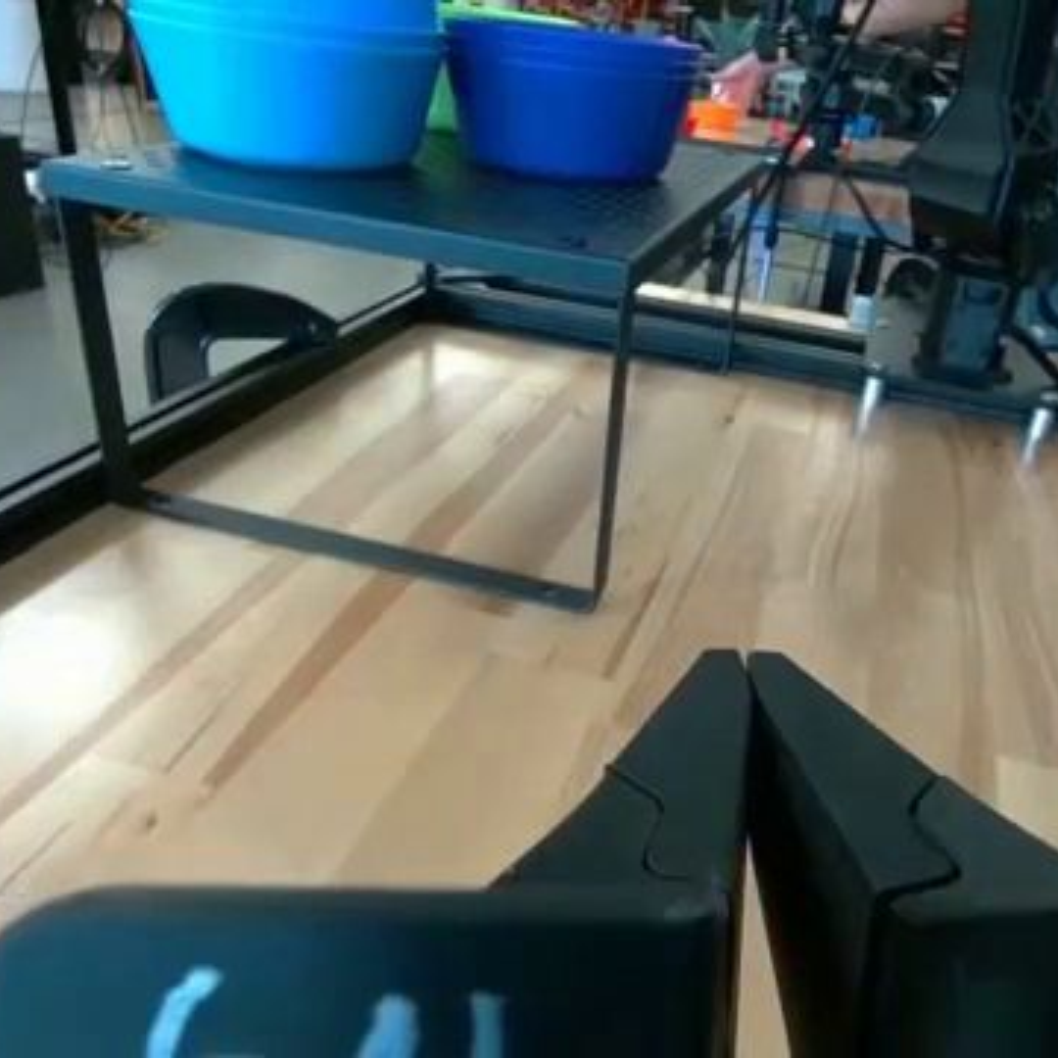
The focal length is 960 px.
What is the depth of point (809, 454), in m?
0.533
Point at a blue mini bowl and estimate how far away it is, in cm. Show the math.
Pixel: (283, 101)
Opposite edges: (157, 86), (427, 108)
Apparent size = sqrt((427 - 157)**2 + (108 - 86)**2) = 271 px
Real size ~ 10.0 cm
Depth = focal length * real size / apparent size = 960 * 10.0 / 271 = 35.4 cm
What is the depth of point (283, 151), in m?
0.366
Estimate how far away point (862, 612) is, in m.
0.395
